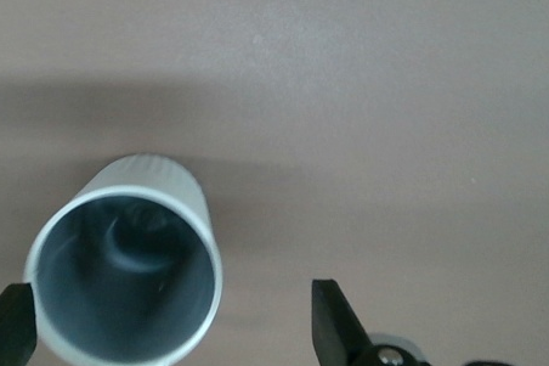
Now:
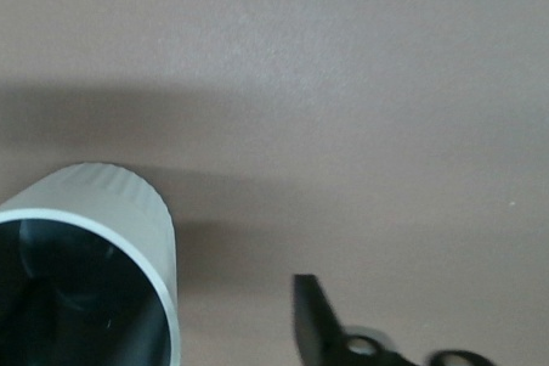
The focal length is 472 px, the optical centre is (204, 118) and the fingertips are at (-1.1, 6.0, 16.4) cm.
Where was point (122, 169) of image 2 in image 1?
[166, 158]
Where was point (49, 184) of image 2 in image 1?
[118, 171]
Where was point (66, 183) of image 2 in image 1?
[130, 170]
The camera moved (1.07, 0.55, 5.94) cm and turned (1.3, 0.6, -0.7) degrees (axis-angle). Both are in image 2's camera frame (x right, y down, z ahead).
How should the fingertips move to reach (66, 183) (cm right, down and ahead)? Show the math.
Same point in image 1: (130, 170)
Lens distortion: small
Without the rotation = (130, 170) rotated by (-1.3, -0.6, 0.7) degrees = (124, 180)
Disparity in x = 124 - 66 = 58 px
Pixels from centre = 124 - 204 = -80 px
Depth = (focal length * move right - pixels from centre * move ahead) / disparity = (472 * 1.07 - (-80) * 5.94) / 58 = (505.04 - (-475.2)) / 58 = 980.24 / 58 = 16.9 cm
Right of the camera = (x - centre x) * depth / focal length = (66 - 204) * 16.9 / 472 = -4.9 cm
Down from the camera = (y - centre y) * depth / focal length = (183 - 118) * 16.9 / 472 = 2.3 cm
From the fingertips = (right, down, depth) - fingertips = (-4.9, 2.3, 16.9) - (-1.1, 6.0, 16.4) = (-3.8, -3.7, 0.5) cm
Between the fingers? no
